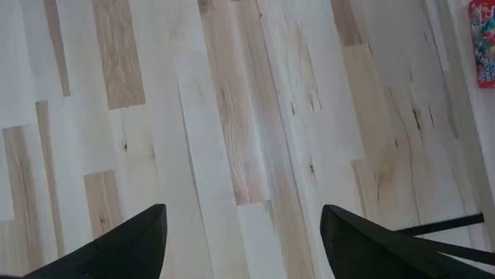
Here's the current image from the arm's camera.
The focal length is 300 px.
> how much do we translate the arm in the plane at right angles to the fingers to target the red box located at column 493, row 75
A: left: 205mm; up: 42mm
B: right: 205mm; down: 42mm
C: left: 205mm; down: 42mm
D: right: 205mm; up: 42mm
D: right: 205mm; up: 42mm
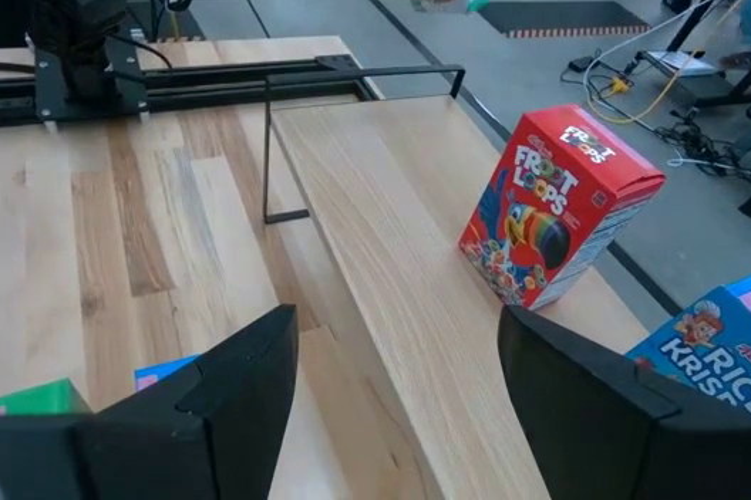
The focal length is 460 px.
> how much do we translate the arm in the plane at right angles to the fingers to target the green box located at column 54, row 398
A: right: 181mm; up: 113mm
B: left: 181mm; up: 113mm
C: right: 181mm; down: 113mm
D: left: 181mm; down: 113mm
D: left: 181mm; down: 113mm
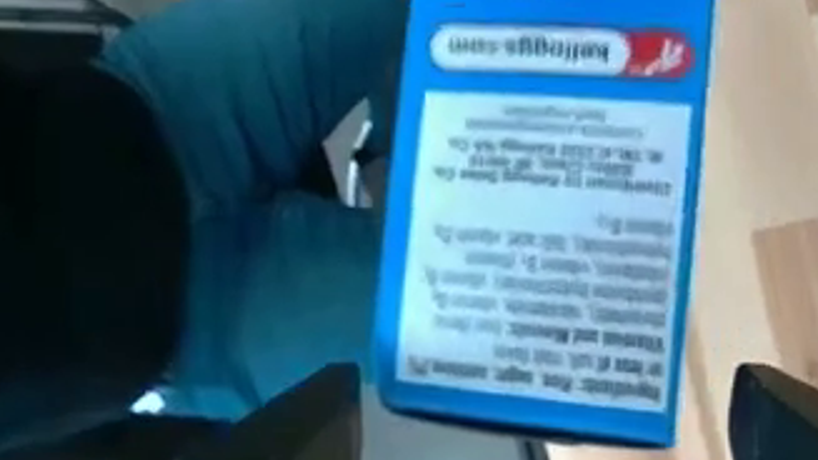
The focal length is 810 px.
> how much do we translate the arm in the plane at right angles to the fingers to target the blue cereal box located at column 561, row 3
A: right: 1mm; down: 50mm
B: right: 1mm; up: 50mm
B: right: 1mm; up: 50mm
